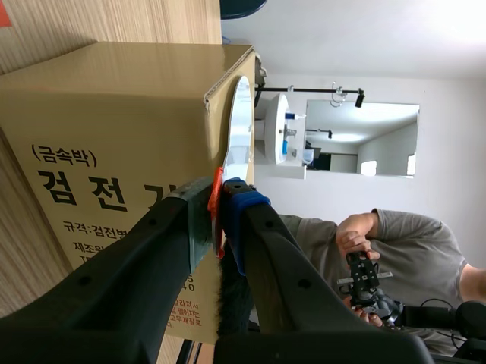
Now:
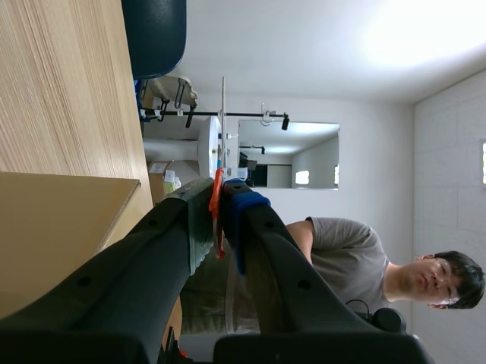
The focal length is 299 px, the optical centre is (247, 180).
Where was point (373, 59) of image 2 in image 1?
[473, 27]
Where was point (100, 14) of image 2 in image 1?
out of view
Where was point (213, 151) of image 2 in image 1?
[280, 131]
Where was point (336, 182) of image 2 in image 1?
[409, 172]
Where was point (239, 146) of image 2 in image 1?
[305, 128]
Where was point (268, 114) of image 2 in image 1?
[341, 89]
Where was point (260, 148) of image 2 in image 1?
[327, 132]
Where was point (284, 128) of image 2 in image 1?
[358, 106]
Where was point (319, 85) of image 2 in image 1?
[400, 62]
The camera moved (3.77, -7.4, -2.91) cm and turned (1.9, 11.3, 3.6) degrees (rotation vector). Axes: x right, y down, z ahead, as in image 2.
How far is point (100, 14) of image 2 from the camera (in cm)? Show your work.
In image 1: out of view, so can't triangulate
Estimated depth ≈ 35.2 cm
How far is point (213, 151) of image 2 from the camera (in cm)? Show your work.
In image 1: (280, 131)
Lens distortion: small
With the camera's turn undone = (280, 131) rotated by (-1.9, -11.3, -3.6) degrees = (218, 141)
Parallax in y = 141 - 151 = -10 px
Pixels from centre = 141 - 180 = -39 px
Depth = (focal length * move down - pixels from centre * move ahead) / parallax = (299 * (-7.4) - (-39) * (-2.91)) / (-10) = (-2212.6 - 113.49) / (-10) = -2326.09 / (-10) = 232.6 cm
